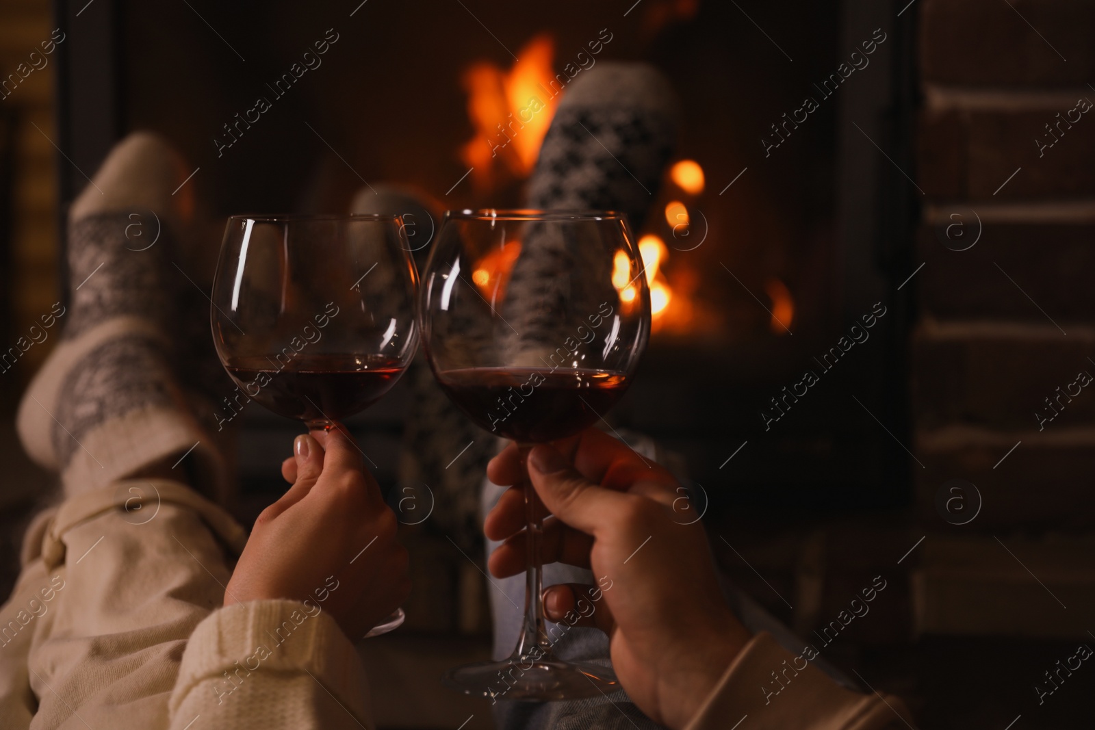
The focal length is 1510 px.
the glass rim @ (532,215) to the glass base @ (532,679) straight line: 8.1 inches
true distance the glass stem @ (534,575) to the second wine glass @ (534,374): 3.6 inches
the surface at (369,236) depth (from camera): 28.6 inches
